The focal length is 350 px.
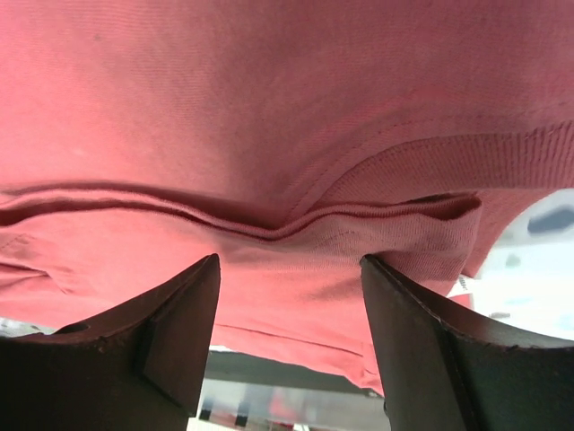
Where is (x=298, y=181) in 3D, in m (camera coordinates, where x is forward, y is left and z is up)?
(0.115, -0.001, 0.013)

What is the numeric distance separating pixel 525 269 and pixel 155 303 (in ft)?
0.438

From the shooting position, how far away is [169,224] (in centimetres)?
14.0

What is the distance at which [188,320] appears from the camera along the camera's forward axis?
4.12 inches

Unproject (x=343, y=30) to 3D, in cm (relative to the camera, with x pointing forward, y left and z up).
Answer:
(7.3, -1.0, 4.0)

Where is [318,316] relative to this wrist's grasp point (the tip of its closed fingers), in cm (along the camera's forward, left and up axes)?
(3.5, -1.4, -3.2)

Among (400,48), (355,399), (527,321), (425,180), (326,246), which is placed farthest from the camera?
(355,399)

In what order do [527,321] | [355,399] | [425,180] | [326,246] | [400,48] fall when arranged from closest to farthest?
[400,48] → [425,180] → [326,246] → [527,321] → [355,399]

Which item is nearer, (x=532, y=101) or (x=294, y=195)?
(x=532, y=101)

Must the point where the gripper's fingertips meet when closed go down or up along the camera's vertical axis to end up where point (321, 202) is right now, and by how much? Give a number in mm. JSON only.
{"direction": "up", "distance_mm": 24}

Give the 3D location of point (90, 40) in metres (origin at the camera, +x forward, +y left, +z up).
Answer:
(0.084, 0.049, 0.043)

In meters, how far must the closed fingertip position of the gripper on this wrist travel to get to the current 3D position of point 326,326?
0.065

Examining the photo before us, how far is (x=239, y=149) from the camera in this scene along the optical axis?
10.6 centimetres

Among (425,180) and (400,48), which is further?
(425,180)

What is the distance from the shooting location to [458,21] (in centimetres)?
6.9

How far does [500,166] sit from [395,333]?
0.176 feet

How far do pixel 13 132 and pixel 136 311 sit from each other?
0.079 metres

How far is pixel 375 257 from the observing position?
0.135 meters

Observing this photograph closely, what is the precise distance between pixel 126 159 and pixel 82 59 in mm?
36

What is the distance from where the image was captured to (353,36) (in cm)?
7.4

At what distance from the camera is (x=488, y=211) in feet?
0.355

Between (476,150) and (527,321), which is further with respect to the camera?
(527,321)

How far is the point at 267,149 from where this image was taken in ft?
0.344

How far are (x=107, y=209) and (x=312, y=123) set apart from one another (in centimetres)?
9.3

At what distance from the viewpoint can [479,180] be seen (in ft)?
0.317

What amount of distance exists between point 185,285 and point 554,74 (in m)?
0.106

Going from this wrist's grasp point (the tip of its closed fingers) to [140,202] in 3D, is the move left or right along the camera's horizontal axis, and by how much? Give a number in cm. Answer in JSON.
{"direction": "left", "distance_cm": 5.7}
